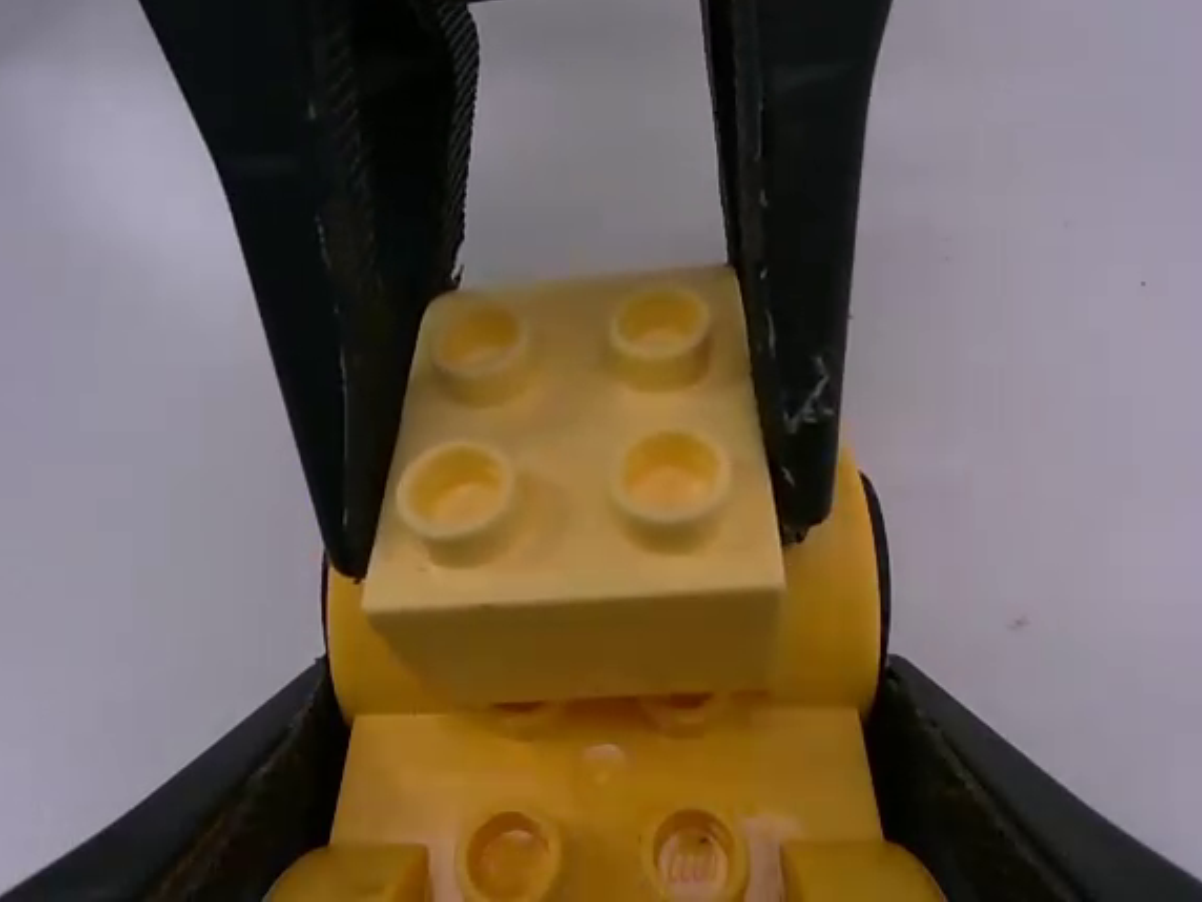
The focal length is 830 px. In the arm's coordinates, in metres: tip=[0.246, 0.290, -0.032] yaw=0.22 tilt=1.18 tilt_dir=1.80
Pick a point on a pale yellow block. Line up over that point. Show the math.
Pale yellow block: at (578, 493)
Where the gripper would land: (611, 709)
Offset right in the picture ≈ -0.001 m
Offset up in the picture ≈ 0.003 m
Picture right, in the arm's axes = (cos(yaw), sin(yaw)) = (cos(0.22), sin(0.22)) = (0.976, 0.218)
Picture up, in the arm's axes = (-sin(yaw), cos(yaw)) = (-0.218, 0.976)
Move = offset right × picture right + offset up × picture up = -0.001 × (0.976, 0.218) + 0.003 × (-0.218, 0.976) = (-0.002, 0.003) m
Target = tip + move = (0.246, 0.290) + (-0.002, 0.003) = (0.244, 0.293) m
Length of the move = √((-0.002)² + 0.003²) = 0.004 m
Already lined up (within 0.02 m)? 0.004 < 0.02, so yes
